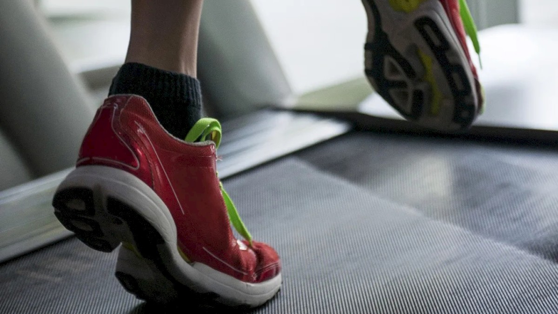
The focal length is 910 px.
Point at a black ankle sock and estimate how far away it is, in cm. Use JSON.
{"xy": [162, 95], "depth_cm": 86.1}
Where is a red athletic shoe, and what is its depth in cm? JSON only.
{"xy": [162, 209], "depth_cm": 82.7}
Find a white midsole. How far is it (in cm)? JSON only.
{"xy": [168, 232], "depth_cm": 82.8}
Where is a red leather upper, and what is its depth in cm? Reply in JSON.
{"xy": [175, 185], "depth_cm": 85.4}
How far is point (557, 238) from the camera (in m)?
1.038
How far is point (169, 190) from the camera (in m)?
0.848
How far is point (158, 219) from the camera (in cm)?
81.5
